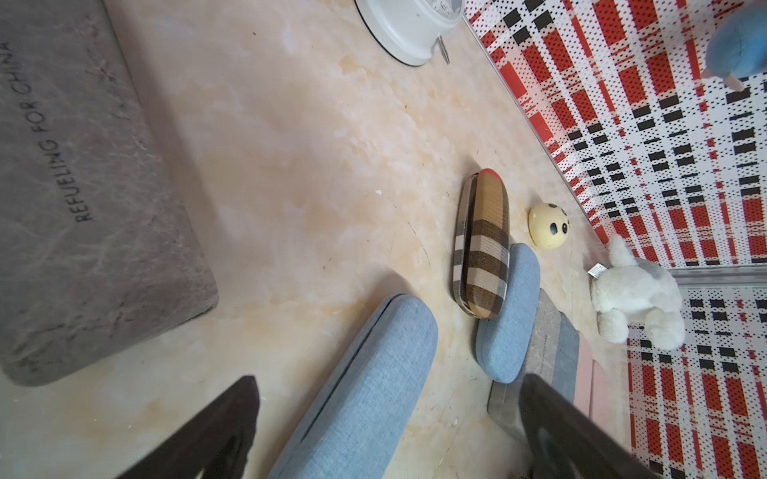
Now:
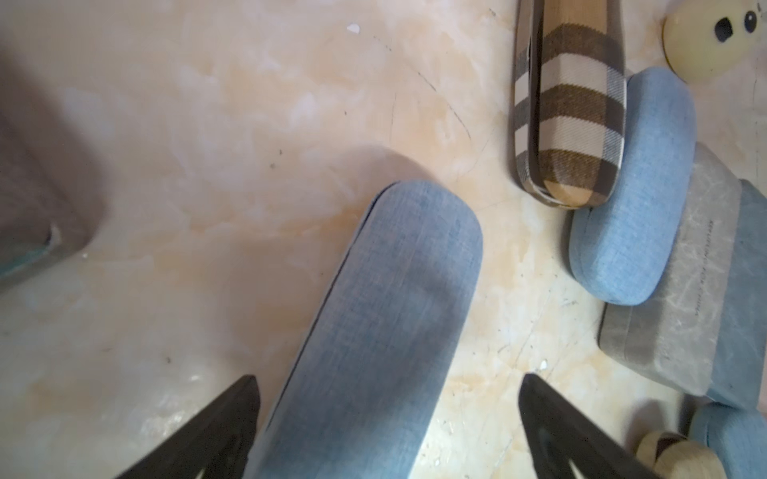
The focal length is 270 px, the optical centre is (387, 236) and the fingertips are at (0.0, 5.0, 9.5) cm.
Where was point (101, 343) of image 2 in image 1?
[199, 376]
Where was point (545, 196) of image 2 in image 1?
[466, 308]
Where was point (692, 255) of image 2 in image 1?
[536, 355]
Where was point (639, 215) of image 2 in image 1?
[512, 328]
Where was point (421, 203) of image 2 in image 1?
[416, 311]
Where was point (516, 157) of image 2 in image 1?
[453, 282]
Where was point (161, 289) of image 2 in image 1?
[244, 342]
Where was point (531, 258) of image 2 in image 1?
[455, 345]
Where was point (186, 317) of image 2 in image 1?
[255, 363]
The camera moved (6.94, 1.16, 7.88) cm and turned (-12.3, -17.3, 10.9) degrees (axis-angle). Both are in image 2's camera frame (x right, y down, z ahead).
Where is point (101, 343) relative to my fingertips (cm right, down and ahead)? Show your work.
Same point in image 1: (199, 376)
Lens distortion: small
Without the rotation = (199, 376) rotated by (12.3, 17.3, -10.9) degrees = (329, 316)
Shift in x = 329 - 101 = 228 px
Pixels from centre = 329 - 387 = -58 px
Depth = (focal length · move right - pixels from centre · move ahead) / shift = (270 · 6.94 - (-58) · 7.88) / 228 = (1873.8 - (-457.04)) / 228 = 2330.84 / 228 = 10.2 cm
Right of the camera ≈ -10.8 cm
Down from the camera ≈ 3.8 cm
From the fingertips = (right, down, depth) - fingertips = (-10.8, 3.8, 10.2) - (0.0, 5.0, 9.5) = (-10.8, -1.2, 0.7) cm
Between the fingers? no
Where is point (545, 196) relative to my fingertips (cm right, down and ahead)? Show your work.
Same point in image 1: (466, 308)
Lens distortion: small, but non-square pixels can throw off triangulation
Estimated depth ≈ 15.9 cm
Right of the camera ≈ 9.3 cm
Down from the camera ≈ -2.2 cm
From the fingertips = (right, down, depth) - fingertips = (9.3, -2.2, 15.9) - (0.0, 5.0, 9.5) = (9.3, -7.2, 6.4) cm
Between the fingers? no
